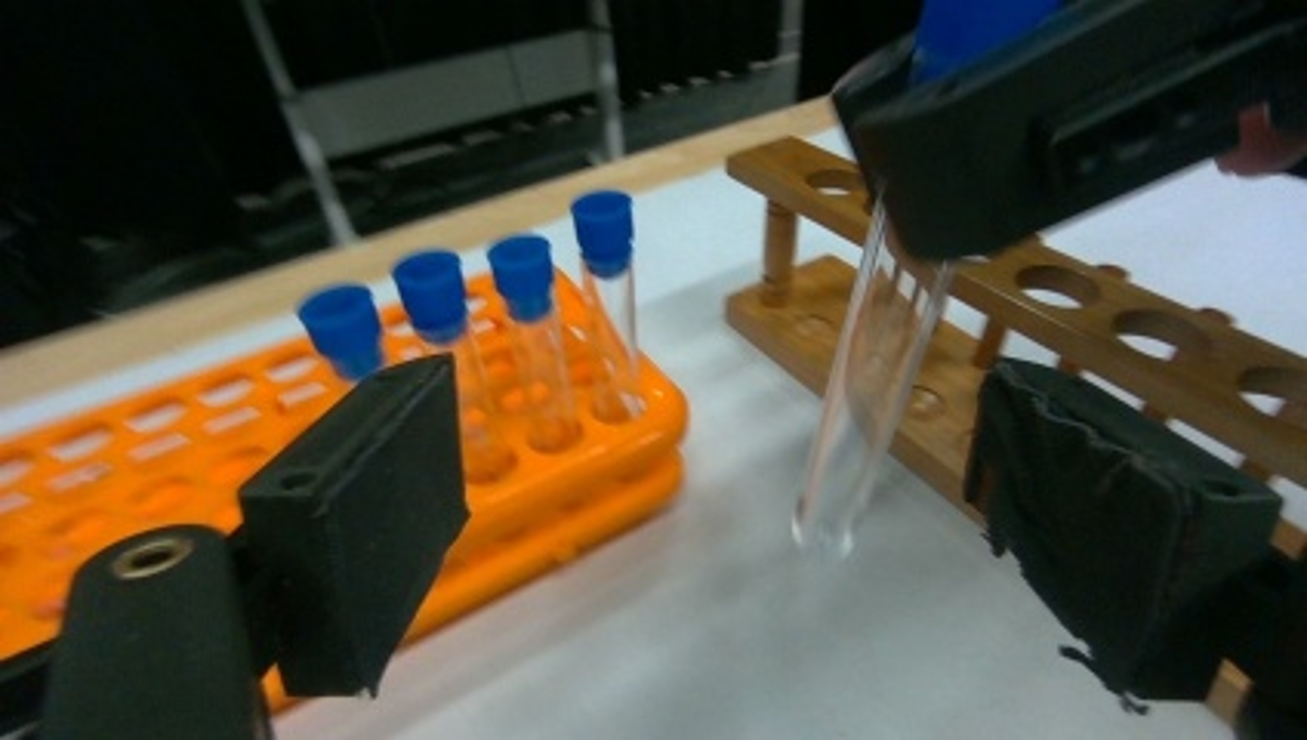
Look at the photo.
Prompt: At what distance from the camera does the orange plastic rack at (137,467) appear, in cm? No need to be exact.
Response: 21 centimeters

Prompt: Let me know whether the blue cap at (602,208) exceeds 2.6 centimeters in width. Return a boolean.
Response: false

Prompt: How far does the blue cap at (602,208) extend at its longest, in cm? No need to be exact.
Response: 2 centimeters

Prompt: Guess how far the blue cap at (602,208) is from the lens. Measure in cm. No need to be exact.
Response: 17 centimeters

